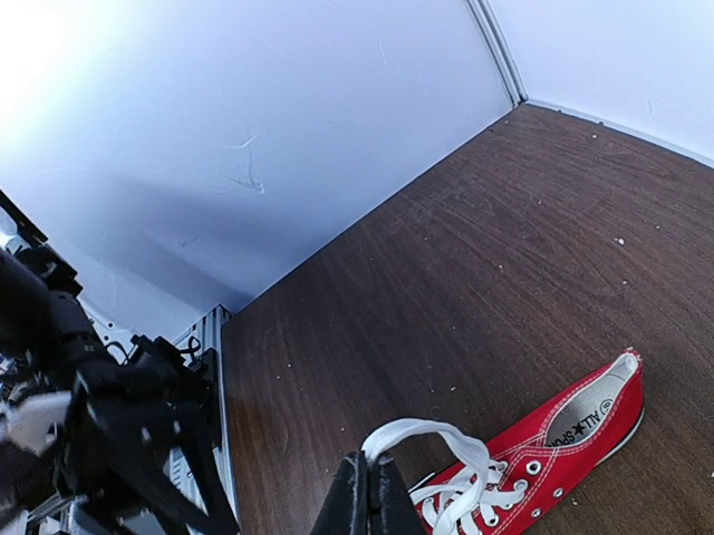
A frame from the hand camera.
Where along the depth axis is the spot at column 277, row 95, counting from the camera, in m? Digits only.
0.554
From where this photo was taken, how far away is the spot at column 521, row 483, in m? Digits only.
0.202
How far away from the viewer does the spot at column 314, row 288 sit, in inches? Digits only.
22.8
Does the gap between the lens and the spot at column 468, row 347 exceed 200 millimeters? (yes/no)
yes
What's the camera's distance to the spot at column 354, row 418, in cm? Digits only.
38.2
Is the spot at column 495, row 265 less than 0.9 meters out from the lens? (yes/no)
yes
